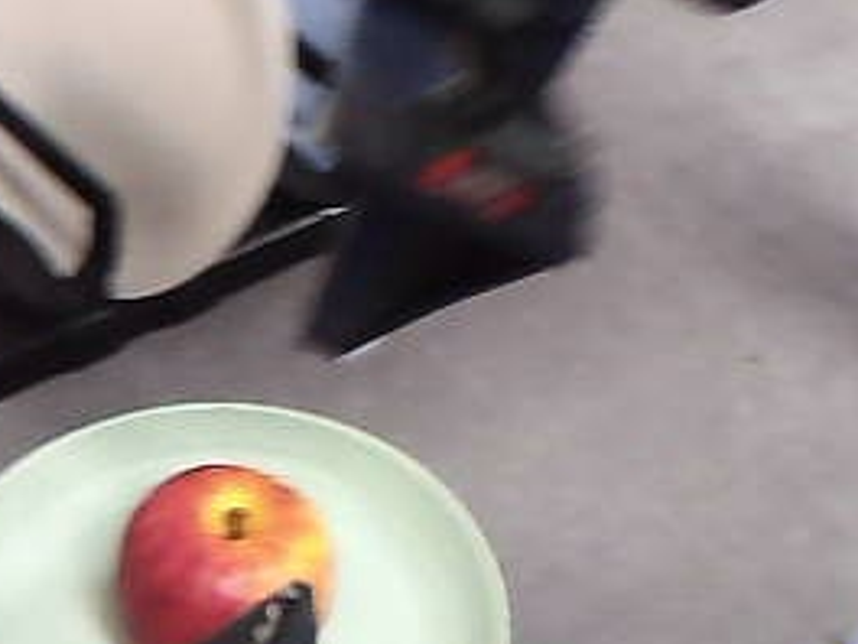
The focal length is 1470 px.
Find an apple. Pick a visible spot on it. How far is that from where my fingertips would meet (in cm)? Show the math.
Where the fingertips would meet: at (598, 628), depth ≈ 13.3 cm
Apple: at (222, 561), depth ≈ 48.7 cm
Ahead = object depth - fingertip depth = 48.7 - 13.3 = 35.4 cm
Right of the fingertips ≈ -12.4 cm
Down from the fingertips ≈ 4.9 cm
Straight-line distance = √(ahead² + right² + down²) = √(35.4² + (-12.4)² + 4.9²) = 37.8 cm
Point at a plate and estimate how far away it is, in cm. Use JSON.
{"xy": [398, 639], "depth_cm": 54.7}
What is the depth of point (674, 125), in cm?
84.4
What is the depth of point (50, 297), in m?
0.61
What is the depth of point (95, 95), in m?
0.64
